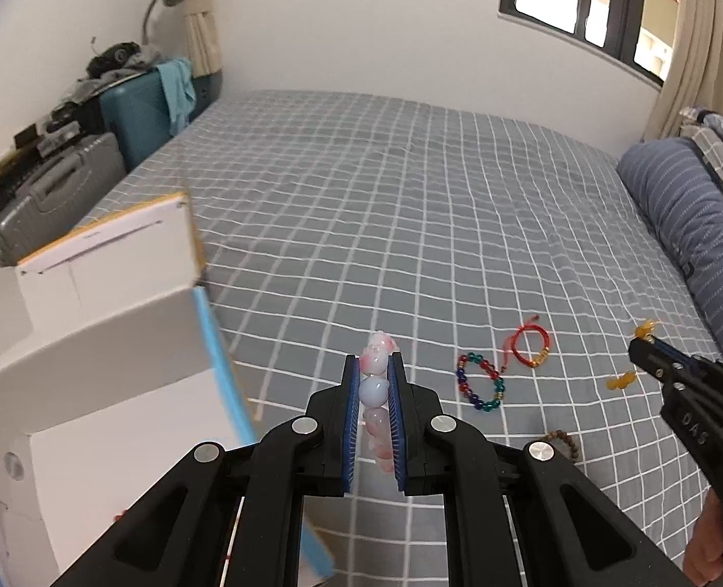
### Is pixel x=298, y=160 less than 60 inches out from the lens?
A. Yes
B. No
A.

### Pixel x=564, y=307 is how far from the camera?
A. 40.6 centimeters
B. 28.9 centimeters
A.

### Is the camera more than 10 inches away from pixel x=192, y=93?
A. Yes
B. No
A.

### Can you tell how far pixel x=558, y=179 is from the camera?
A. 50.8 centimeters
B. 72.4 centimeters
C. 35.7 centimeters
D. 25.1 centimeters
B.

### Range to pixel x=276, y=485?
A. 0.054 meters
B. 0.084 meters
A.

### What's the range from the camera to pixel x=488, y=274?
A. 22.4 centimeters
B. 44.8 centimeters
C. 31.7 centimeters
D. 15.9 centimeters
B.

